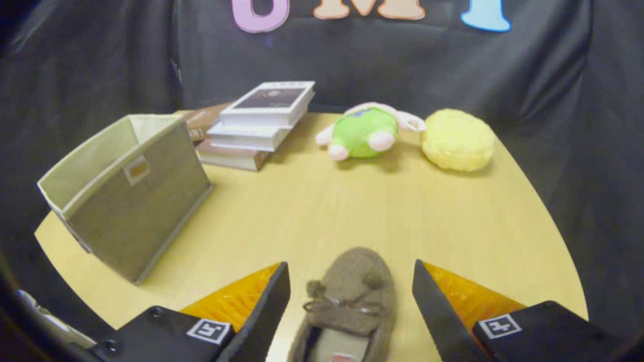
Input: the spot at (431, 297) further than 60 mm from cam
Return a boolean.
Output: True
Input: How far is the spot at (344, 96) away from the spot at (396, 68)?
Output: Approximately 220 mm.
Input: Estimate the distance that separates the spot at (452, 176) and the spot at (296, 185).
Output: Approximately 290 mm.
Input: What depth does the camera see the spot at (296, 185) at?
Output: Approximately 457 mm.
